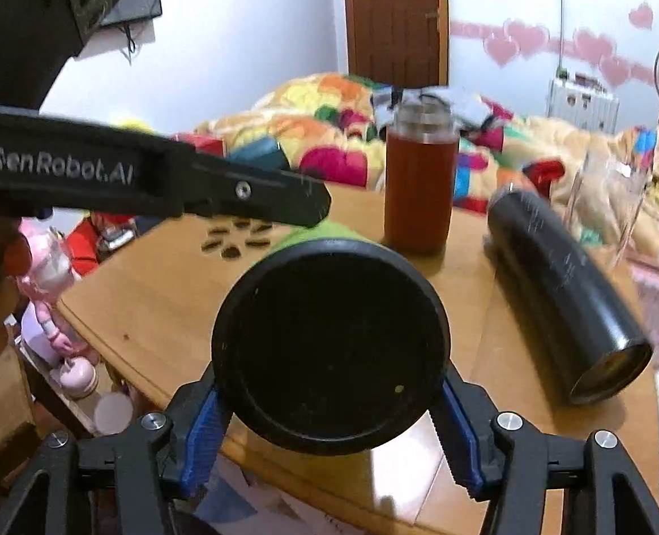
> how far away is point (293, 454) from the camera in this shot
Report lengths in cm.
Around 16.4 centimetres.
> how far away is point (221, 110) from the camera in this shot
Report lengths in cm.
Around 168.9 centimetres.
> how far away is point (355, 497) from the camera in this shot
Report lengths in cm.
Around 14.4 centimetres.
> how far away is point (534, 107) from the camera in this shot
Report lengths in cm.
Around 171.0 centimetres.
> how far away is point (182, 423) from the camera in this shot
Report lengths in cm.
Around 7.4 centimetres.
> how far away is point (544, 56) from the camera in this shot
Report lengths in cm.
Around 149.6 centimetres.
